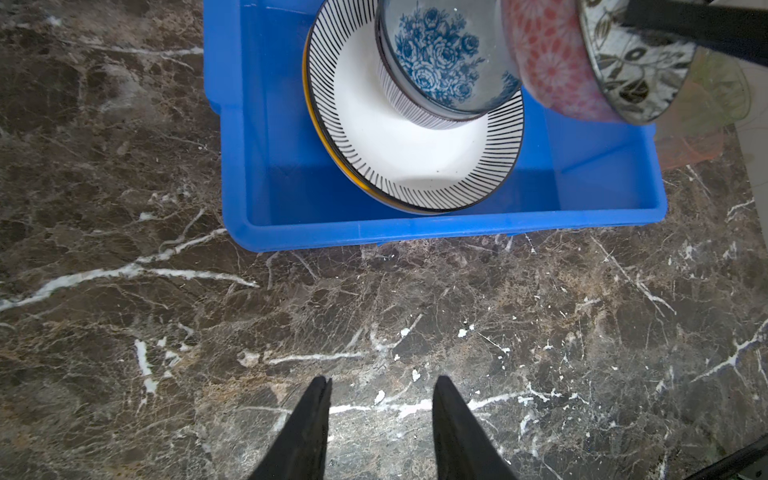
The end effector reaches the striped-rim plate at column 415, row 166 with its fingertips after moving 35 mm right, 33 mm up and 190 mm forward.
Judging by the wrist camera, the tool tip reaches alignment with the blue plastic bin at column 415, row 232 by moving up.
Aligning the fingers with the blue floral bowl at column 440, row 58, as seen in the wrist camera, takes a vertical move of 114 mm up.
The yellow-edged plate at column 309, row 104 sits 189 mm from the gripper's fingertips.
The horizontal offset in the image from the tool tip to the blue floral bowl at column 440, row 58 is 54 mm right.
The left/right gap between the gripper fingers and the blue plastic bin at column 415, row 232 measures 24 mm right.
